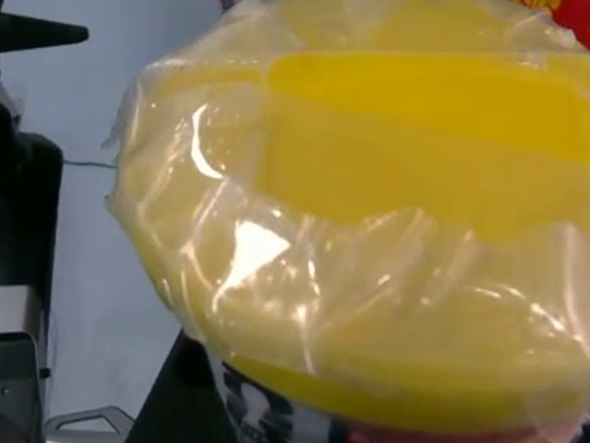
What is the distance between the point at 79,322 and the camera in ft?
4.380

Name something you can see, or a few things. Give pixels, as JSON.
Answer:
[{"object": "plastic-wrapped yellow lid", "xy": [411, 199]}]

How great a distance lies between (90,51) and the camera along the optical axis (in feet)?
6.477

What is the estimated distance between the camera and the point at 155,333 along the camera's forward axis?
1.298m

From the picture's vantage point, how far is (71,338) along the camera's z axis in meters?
1.312

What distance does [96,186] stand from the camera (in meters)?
1.608

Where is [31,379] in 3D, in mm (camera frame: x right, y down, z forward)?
(-232, 139, 450)

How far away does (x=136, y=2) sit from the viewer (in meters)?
2.142

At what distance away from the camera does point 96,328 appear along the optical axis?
132.1cm

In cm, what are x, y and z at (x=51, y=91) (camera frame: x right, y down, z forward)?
(-85.9, -45.5, 185.6)

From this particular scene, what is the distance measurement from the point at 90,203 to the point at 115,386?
591mm

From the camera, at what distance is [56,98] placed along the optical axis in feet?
6.022
